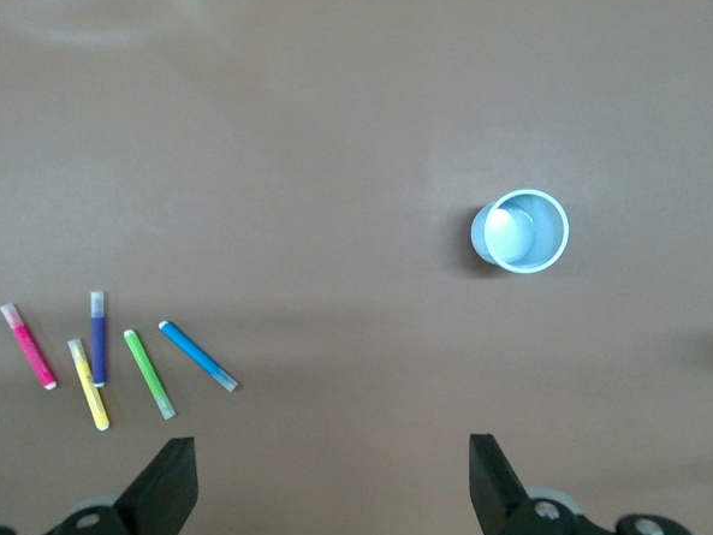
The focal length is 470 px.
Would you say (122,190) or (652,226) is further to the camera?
(122,190)

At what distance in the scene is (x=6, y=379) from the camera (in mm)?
661

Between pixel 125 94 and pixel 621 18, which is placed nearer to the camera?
pixel 621 18

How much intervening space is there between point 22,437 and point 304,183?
0.545 m

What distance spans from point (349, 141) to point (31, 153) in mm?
437

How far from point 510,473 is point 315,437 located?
54.0 centimetres

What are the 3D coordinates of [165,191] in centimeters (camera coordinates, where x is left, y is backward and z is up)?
(25.5, -62.5, 10.1)

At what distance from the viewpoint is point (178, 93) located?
618mm

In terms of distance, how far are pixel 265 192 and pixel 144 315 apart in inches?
9.31

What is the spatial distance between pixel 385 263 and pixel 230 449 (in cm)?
33.1

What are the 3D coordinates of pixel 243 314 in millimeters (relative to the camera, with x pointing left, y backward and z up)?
(151, -623, -63)

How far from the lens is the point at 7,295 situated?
654 millimetres

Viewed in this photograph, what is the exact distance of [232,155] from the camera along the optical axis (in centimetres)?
61.4

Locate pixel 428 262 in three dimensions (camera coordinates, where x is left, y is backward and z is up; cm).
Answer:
(-9.2, -59.6, 0.6)

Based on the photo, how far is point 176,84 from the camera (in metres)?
0.617

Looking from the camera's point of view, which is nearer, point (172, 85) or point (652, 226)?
point (652, 226)

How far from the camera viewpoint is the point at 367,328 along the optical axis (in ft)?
1.995

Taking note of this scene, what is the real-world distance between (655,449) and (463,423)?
0.246 meters

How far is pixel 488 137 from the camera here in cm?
58.2

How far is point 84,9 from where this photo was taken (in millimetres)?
625

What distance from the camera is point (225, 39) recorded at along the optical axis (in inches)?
23.94
